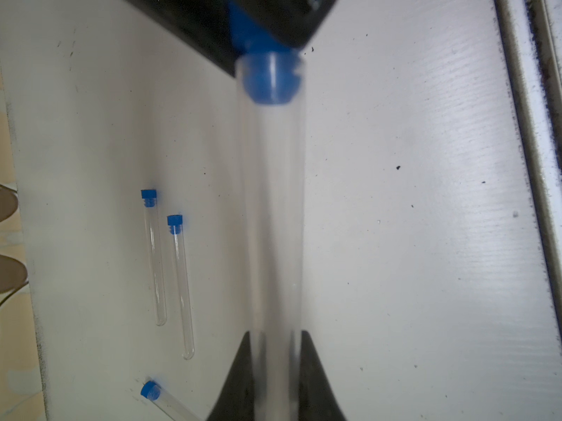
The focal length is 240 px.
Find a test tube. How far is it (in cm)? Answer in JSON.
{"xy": [176, 218], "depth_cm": 27.6}
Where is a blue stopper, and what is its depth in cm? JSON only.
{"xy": [150, 391], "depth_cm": 29.8}
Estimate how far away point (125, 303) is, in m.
0.327
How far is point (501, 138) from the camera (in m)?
0.169
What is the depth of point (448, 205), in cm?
18.2
